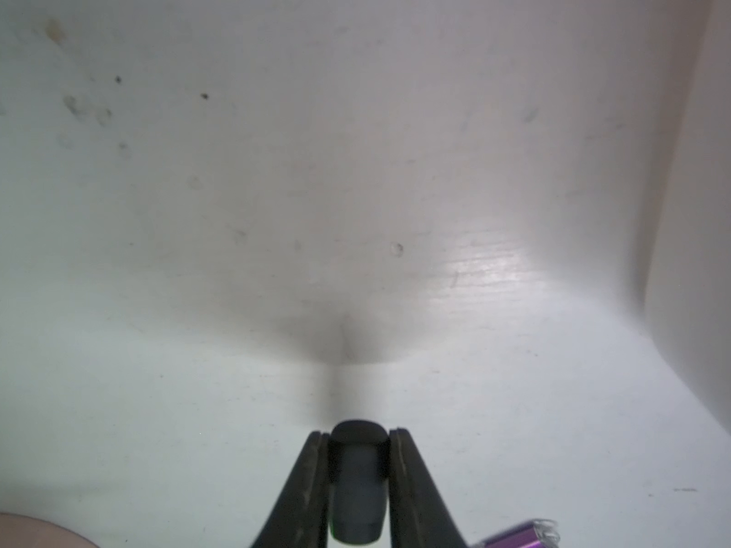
Input: i need the depth for pixel 503,472
A: 65 millimetres
B: 139 millimetres
C: 295 millimetres
Output: B
Input: So how far is pixel 327,250 from pixel 368,150?
A: 29 millimetres
B: 17 millimetres
C: 10 millimetres
D: 49 millimetres
Output: A
Input: How far into the scene is pixel 379,246, counting from the camera?
A: 233 millimetres
B: 56 millimetres
C: 145 millimetres
D: 90 millimetres
Output: D
Input: What's the straight distance from pixel 439,503 over to pixel 503,472?
A: 271 millimetres
B: 94 millimetres
C: 55 millimetres
D: 159 millimetres
Output: B
Input: which is nearer, pixel 79,455 or pixel 368,150
A: pixel 79,455
B: pixel 368,150
Output: B
